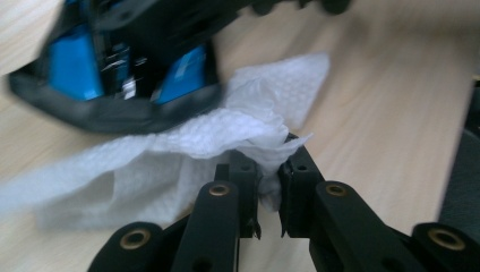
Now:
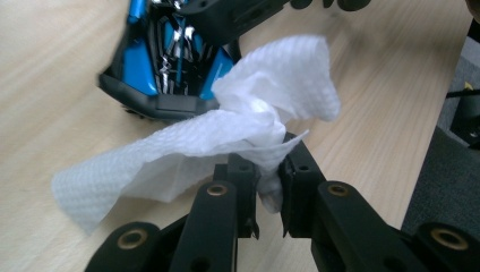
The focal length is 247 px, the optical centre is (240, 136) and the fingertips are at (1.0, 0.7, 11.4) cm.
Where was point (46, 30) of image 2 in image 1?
out of view
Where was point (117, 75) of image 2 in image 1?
[43, 72]
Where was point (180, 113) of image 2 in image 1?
[128, 121]
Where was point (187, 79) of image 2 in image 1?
[140, 78]
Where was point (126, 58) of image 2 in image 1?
[56, 52]
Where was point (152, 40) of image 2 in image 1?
[97, 30]
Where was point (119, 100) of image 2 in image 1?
[38, 108]
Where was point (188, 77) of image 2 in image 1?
[143, 74]
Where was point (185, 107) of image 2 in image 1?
[133, 113]
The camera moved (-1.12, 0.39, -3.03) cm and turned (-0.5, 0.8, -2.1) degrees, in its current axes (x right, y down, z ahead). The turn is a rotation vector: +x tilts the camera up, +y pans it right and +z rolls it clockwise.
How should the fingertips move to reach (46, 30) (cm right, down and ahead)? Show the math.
Same point in image 1: out of view, so can't triangulate
Estimated depth ≈ 14.4 cm
Right of the camera ≈ -11.4 cm
Down from the camera ≈ -6.3 cm
Offset = (right, down, depth) - fingertips = (-11.4, -6.3, 14.4) - (1.0, 0.7, 11.4) = (-12.4, -7.0, 3.0) cm
Between the fingers? no
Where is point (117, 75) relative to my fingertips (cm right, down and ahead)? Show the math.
Same point in image 1: (43, 72)
Lens distortion: small
Corrected for the turn = (43, 72) rotated by (0.5, -0.8, 2.1) degrees = (39, 62)
Disparity in x = 39 - 117 = -78 px
Pixels from centre = 39 - 240 = -201 px
Depth = (focal length × move right - pixels from centre × move ahead) / disparity = (247 × (-1.12) - (-201) × (-3.03)) / (-78) = (-276.64 - 609.03) / (-78) = -885.67 / (-78) = 11.4 cm
Right of the camera = (x - centre x) × depth / focal length = (117 - 240) × 11.4 / 247 = -5.7 cm
Down from the camera = (y - centre y) × depth / focal length = (75 - 136) × 11.4 / 247 = -2.8 cm
Offset = (right, down, depth) - fingertips = (-5.7, -2.8, 11.4) - (1.0, 0.7, 11.4) = (-6.7, -3.5, 0.0) cm
Between the fingers? no
